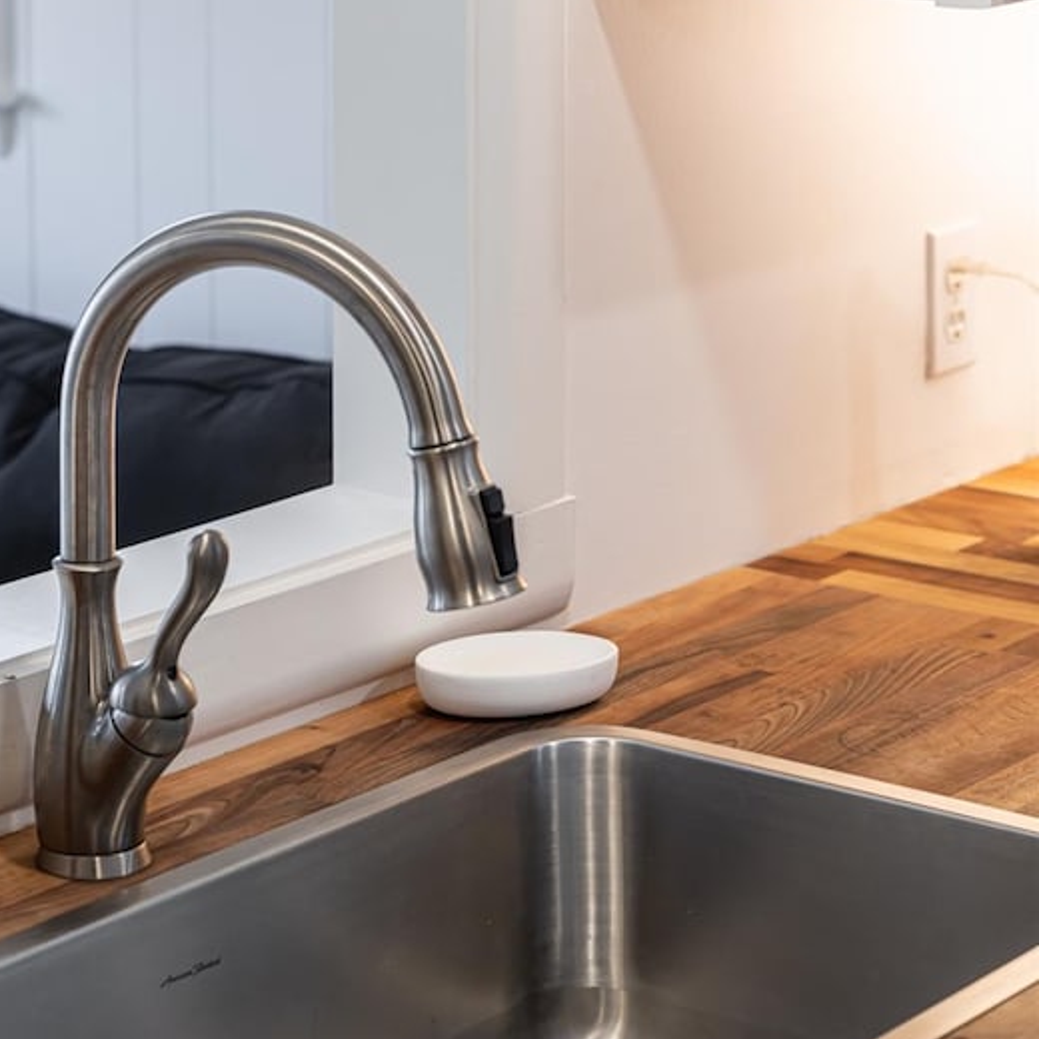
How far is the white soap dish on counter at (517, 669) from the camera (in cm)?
161.5
